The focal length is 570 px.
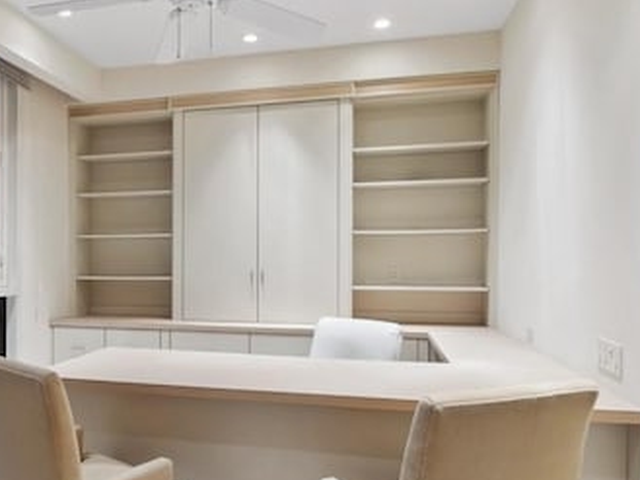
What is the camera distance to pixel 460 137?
452cm

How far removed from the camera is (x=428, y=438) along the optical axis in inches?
53.9

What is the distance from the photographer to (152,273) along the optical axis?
4.76m

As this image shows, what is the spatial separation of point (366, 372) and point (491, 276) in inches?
83.7

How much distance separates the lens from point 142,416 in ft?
7.23

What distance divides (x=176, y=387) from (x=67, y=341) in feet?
8.46

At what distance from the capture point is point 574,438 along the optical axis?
1577 millimetres

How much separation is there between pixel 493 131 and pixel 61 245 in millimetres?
3348

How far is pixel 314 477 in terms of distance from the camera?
2.13 metres

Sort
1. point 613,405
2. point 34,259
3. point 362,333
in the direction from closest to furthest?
point 613,405
point 362,333
point 34,259

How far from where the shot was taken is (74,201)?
4.55 m

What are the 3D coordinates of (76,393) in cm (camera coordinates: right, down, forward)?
(-102, 65, 221)

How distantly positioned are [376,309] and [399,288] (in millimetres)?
292

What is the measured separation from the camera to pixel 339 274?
419 centimetres

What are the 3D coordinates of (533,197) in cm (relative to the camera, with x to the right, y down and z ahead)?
(108, -21, 322)

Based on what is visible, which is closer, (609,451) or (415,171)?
(609,451)

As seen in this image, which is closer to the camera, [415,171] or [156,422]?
[156,422]

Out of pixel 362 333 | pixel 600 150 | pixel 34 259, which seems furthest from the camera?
pixel 34 259

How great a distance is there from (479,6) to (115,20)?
2238 mm

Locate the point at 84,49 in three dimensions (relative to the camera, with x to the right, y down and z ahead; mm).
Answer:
(-1742, -1401, 4023)

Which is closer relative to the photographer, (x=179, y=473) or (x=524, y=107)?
(x=179, y=473)

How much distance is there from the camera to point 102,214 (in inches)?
189

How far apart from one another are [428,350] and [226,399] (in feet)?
6.99
